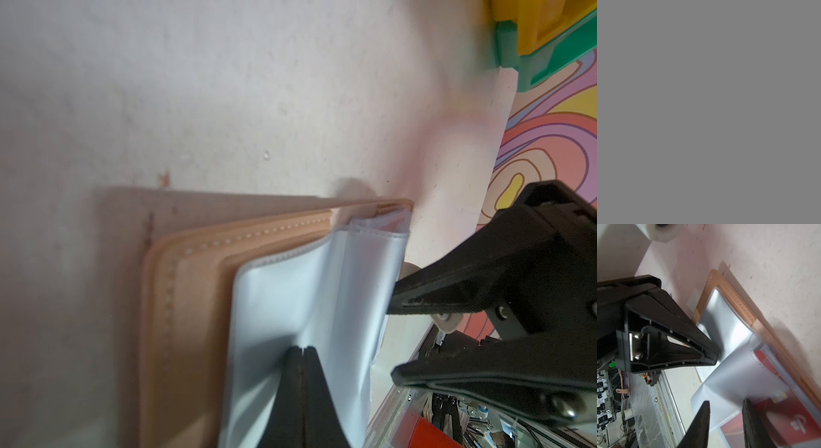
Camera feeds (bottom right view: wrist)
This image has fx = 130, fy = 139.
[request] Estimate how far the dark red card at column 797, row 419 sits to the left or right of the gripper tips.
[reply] The lateral move that lines the hand up with the dark red card at column 797, row 419 is 0.044 metres to the right.
